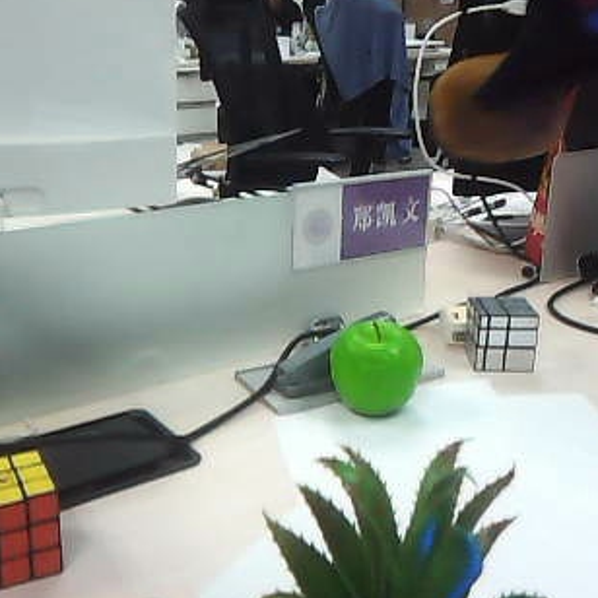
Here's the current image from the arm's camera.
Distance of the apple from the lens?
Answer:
~0.73 metres.
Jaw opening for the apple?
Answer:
~0.08 metres.
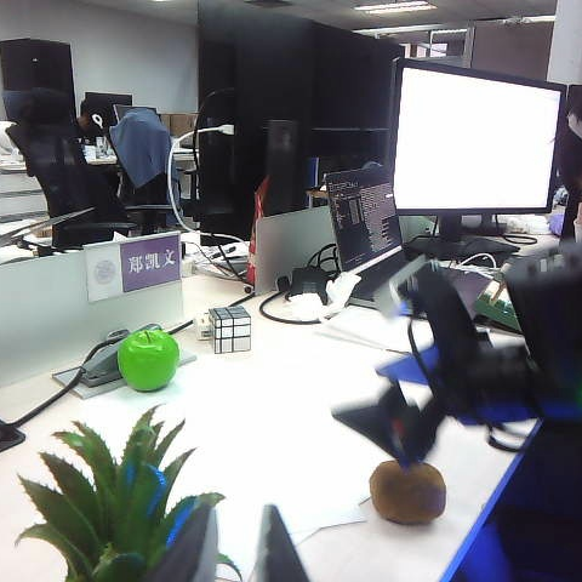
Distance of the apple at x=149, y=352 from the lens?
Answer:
~0.71 metres.
